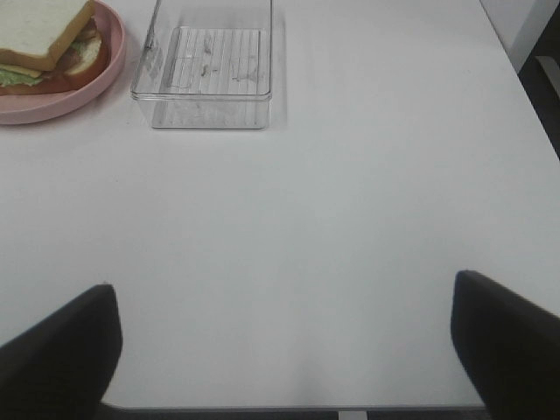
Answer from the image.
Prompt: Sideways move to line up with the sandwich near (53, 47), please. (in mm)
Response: 225mm left

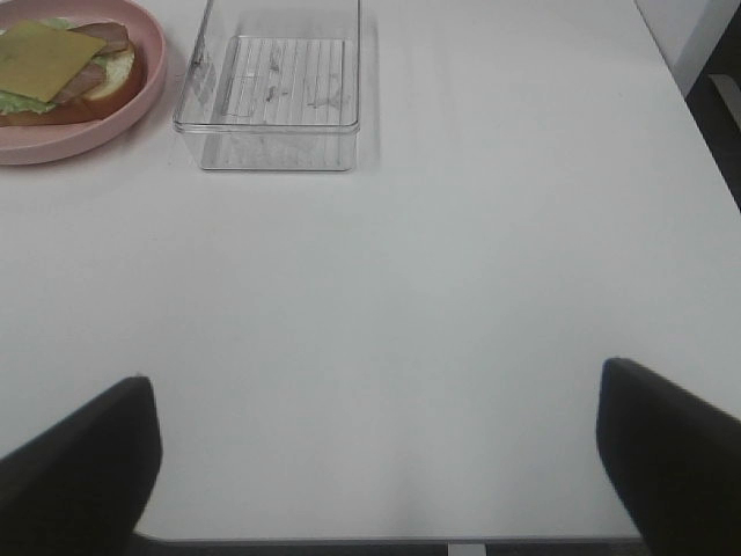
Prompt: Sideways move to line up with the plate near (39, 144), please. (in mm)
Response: 233mm left

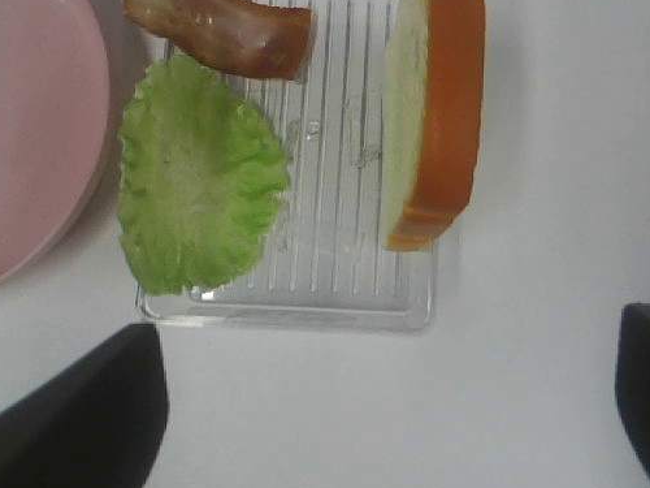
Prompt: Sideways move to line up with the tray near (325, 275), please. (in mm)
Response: 26mm left

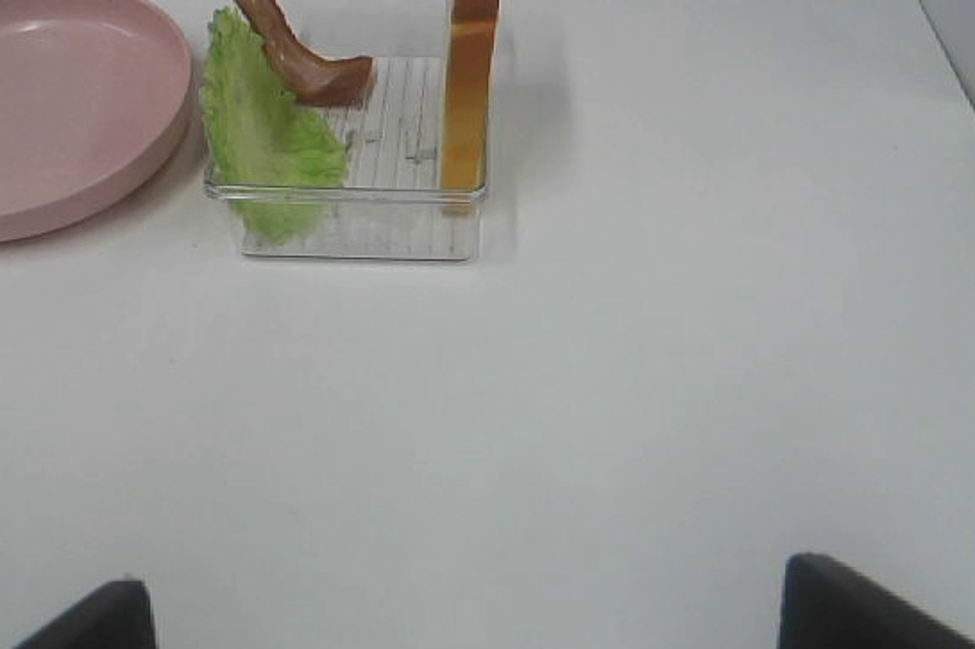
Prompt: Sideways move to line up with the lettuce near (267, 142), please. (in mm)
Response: 91mm left

